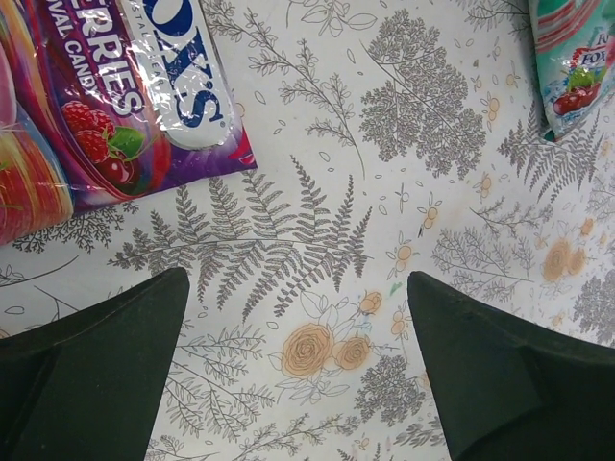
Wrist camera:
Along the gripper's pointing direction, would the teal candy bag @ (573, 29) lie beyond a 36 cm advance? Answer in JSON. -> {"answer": false}
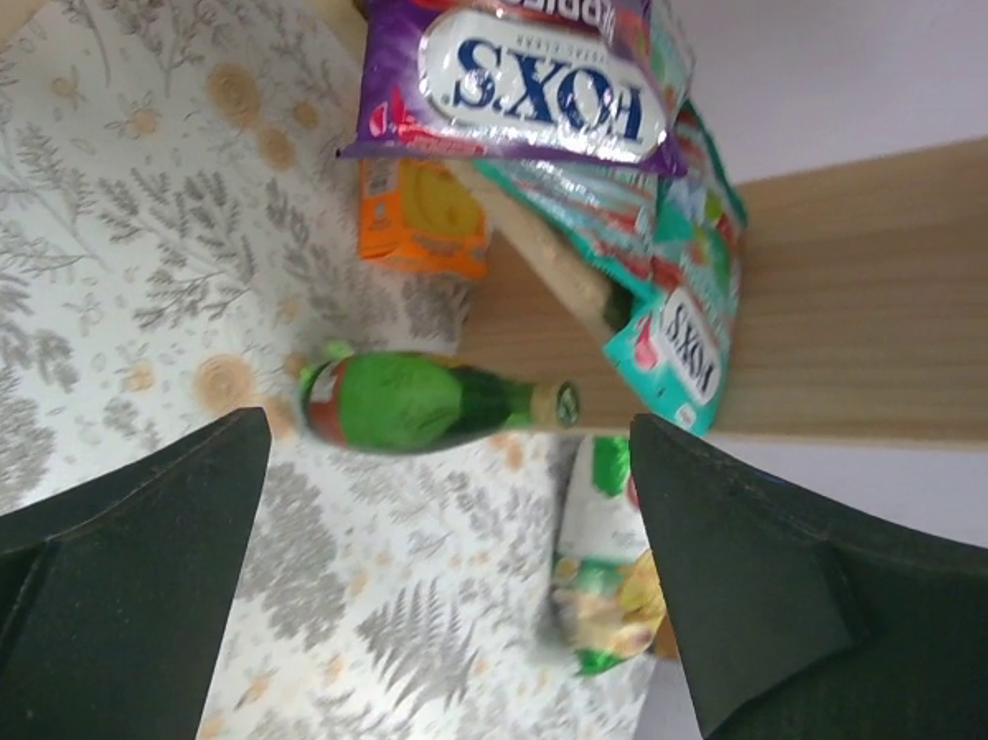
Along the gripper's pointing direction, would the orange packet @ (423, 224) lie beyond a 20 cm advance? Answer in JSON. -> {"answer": true}
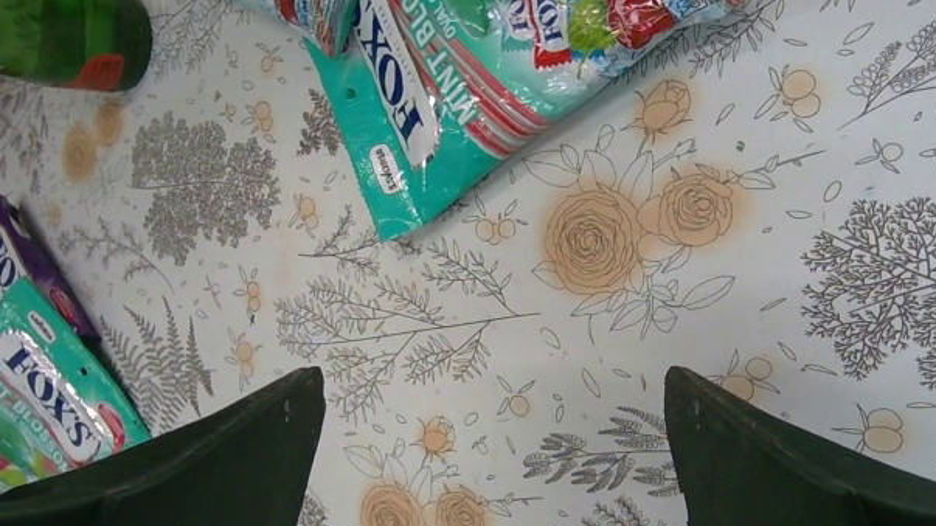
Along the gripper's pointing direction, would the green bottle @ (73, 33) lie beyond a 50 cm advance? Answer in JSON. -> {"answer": false}
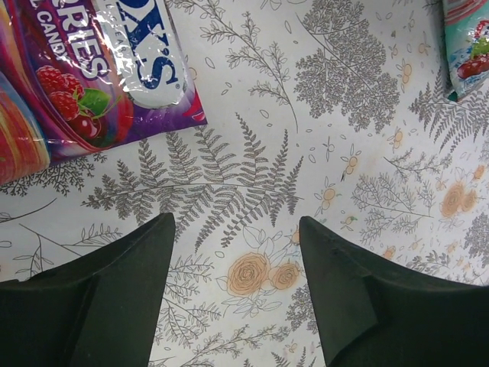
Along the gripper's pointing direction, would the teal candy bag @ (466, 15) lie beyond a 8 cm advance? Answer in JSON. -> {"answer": true}
